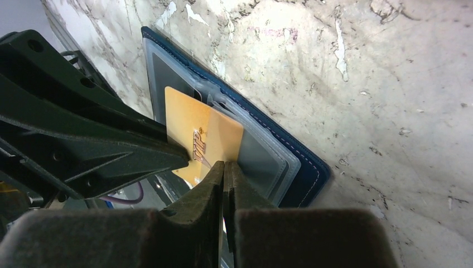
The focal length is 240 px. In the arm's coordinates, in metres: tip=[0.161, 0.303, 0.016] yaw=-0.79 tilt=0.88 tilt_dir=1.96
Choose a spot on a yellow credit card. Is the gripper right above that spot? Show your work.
Yellow credit card: at (202, 129)
Where the gripper would land: (239, 158)
Offset right in the image ≈ -0.016 m
Offset up in the image ≈ 0.020 m
Image right, in the arm's axes = (cos(yaw), sin(yaw)) = (cos(-0.79), sin(-0.79)) = (0.704, -0.710)
Image up, in the arm's axes = (-sin(yaw), cos(yaw)) = (0.710, 0.704)
Move = offset right × image right + offset up × image up = -0.016 × (0.704, -0.710) + 0.020 × (0.710, 0.704) = (0.003, 0.025) m
New position = tip + move = (0.161, 0.303) + (0.003, 0.025) = (0.164, 0.328) m
Length of the move = √(0.003² + 0.025²) = 0.025 m
Lined up (within 0.02 m)? 0.025 ≥ 0.02, so no
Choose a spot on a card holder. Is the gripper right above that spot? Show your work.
Card holder: at (312, 176)
Where the gripper would land: (239, 158)
Offset right in the image ≈ 0.053 m
Offset up in the image ≈ 0.024 m (as if seen from straight overhead; perspective puts the point's pixel below the landing spot)
Image right, in the arm's axes = (cos(yaw), sin(yaw)) = (cos(-0.79), sin(-0.79)) = (0.704, -0.710)
Image up, in the arm's axes = (-sin(yaw), cos(yaw)) = (0.710, 0.704)
Move = offset right × image right + offset up × image up = 0.053 × (0.704, -0.710) + 0.024 × (0.710, 0.704) = (0.054, -0.021) m
New position = tip + move = (0.161, 0.303) + (0.054, -0.021) = (0.215, 0.282) m
Length of the move = √(0.054² + (-0.021)²) = 0.058 m
Lined up (within 0.02 m)? 0.058 ≥ 0.02, so no
